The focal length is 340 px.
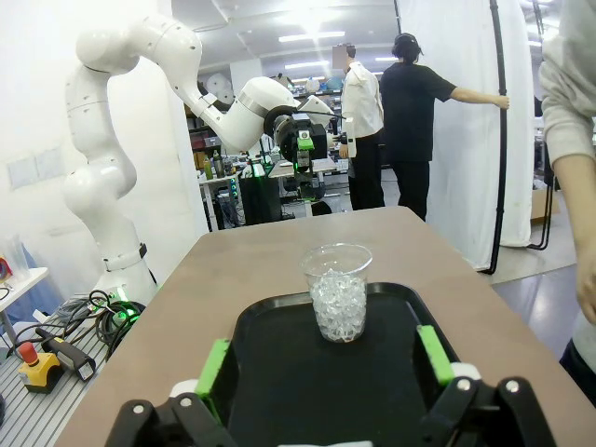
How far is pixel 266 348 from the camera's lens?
410 millimetres

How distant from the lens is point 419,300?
0.430 meters

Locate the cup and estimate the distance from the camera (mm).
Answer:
(338, 291), 372 mm

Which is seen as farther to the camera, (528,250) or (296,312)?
(528,250)

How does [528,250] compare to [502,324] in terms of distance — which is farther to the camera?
[528,250]

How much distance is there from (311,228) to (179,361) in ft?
1.654

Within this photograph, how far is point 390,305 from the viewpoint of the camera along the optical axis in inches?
17.77

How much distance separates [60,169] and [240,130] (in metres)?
1.696

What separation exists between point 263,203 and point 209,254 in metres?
2.199

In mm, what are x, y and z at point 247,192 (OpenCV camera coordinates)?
(-393, -367, 2941)

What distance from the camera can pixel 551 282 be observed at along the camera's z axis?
182.7 centimetres

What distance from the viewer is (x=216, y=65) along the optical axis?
5.067 metres

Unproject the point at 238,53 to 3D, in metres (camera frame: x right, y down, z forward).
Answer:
(-0.847, -2.871, 4.844)

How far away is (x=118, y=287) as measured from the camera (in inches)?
29.58

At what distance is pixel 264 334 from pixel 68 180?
0.542 metres

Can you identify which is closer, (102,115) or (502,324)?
(502,324)

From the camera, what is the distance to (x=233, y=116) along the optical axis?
0.687 m

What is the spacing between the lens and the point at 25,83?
4.980 feet
